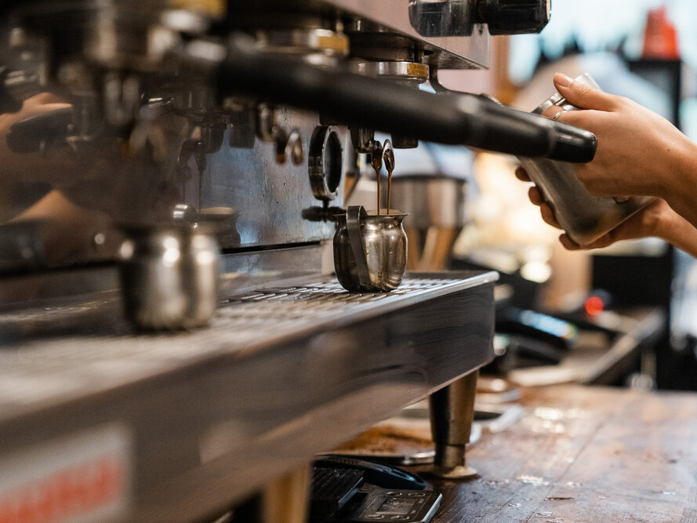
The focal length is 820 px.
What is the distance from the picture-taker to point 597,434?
141 cm

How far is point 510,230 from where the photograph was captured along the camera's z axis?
3.70 meters

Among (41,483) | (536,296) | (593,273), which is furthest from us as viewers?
(593,273)

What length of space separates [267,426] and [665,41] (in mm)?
3772

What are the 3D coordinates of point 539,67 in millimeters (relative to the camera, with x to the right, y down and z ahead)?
(917, -932, 3954)

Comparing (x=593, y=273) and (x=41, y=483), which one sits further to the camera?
(x=593, y=273)

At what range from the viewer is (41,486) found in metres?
0.43

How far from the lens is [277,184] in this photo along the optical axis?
109 centimetres

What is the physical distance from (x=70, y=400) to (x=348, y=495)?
21.0 inches

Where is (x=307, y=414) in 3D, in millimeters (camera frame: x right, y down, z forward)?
(-33, 123, 659)

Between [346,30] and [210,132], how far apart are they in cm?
21

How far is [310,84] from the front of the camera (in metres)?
0.53

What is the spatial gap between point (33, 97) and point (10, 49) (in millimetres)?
47

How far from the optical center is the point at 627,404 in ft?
5.45

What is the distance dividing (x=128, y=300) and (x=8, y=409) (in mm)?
206

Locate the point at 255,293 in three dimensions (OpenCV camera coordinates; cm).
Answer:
(-11, 4, 95)

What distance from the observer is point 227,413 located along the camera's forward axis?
57cm

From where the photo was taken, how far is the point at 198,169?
0.92 meters

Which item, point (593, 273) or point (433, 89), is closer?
point (433, 89)

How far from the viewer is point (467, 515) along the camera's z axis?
38.6 inches

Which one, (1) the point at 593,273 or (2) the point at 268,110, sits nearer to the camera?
(2) the point at 268,110

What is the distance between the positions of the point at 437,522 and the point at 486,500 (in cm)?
12

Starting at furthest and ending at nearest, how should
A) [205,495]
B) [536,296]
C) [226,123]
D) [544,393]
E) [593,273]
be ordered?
[593,273] > [536,296] > [544,393] > [226,123] > [205,495]
